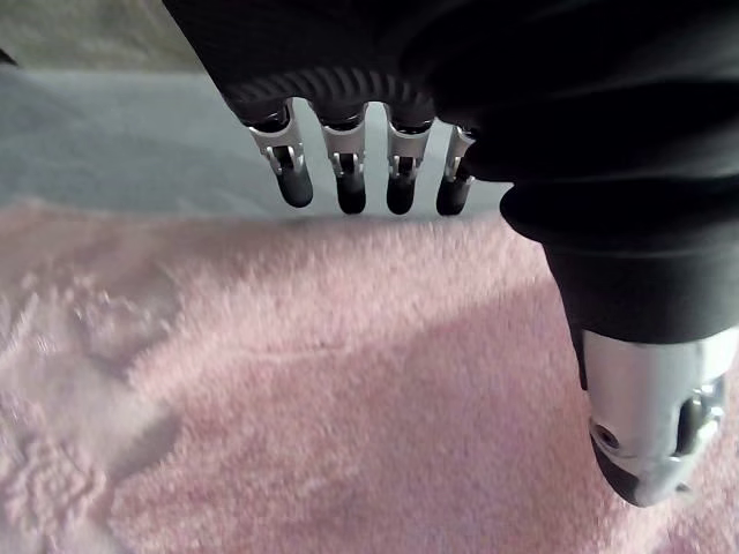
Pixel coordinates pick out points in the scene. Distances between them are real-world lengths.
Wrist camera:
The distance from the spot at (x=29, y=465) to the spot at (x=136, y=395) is 51 mm.
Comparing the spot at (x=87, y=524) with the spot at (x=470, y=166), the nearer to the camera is the spot at (x=470, y=166).
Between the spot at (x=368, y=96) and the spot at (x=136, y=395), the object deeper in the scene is the spot at (x=136, y=395).
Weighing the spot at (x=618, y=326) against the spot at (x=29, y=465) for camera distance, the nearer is the spot at (x=618, y=326).
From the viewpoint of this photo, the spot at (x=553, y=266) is 76 mm away.
